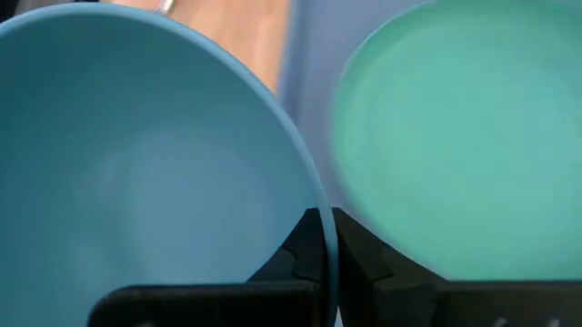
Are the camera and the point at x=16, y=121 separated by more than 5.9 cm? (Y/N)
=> Y.
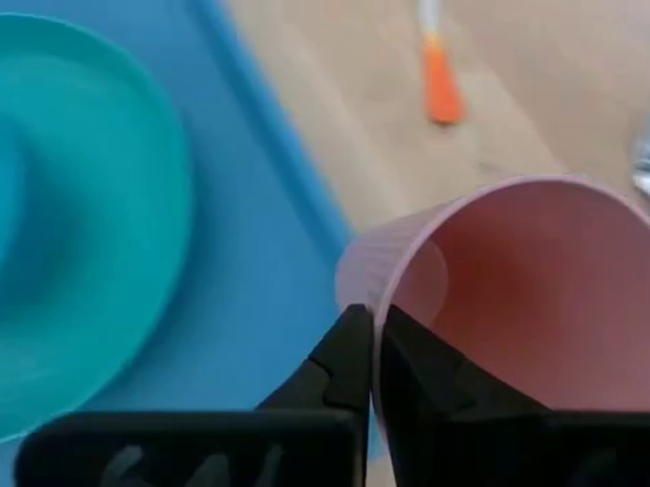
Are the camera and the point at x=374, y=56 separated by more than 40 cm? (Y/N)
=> N.
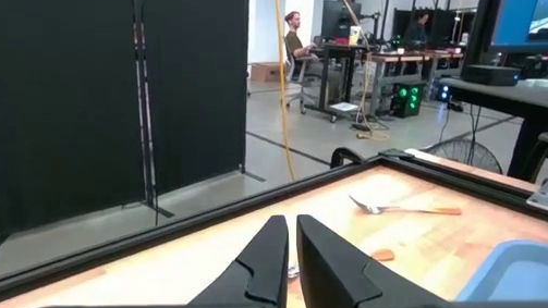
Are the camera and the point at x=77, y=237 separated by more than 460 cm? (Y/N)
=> N.
